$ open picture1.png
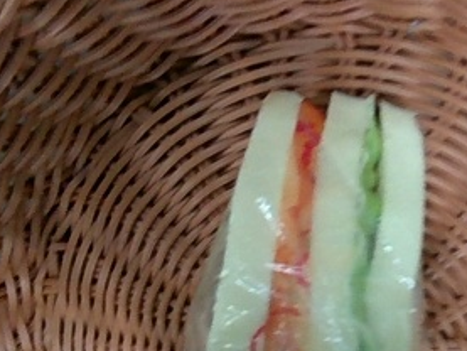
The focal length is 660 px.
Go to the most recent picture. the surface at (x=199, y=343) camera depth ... 18.2 cm.
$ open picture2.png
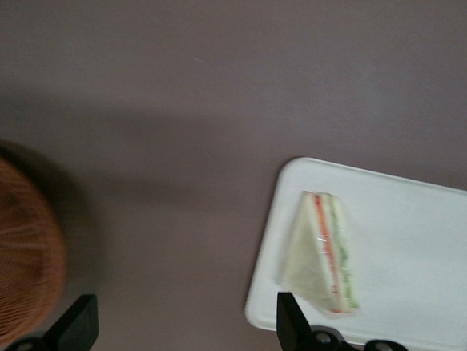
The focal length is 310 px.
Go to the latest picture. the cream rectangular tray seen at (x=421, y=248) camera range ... 43.3 cm.
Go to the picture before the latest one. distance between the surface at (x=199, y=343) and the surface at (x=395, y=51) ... 10.1 cm.
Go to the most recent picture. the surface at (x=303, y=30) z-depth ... 37.3 cm.
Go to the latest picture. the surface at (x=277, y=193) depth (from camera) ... 41.2 cm.
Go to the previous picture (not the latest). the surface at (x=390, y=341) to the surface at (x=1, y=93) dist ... 12.9 cm.
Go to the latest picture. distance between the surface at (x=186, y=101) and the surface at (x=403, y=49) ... 27.3 cm.
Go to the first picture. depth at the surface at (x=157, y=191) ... 22.5 cm.
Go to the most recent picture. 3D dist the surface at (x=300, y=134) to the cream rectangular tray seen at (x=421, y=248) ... 23.9 cm.
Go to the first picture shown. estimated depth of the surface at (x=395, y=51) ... 19.1 cm.
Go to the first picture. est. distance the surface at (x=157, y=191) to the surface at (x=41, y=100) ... 4.5 cm.
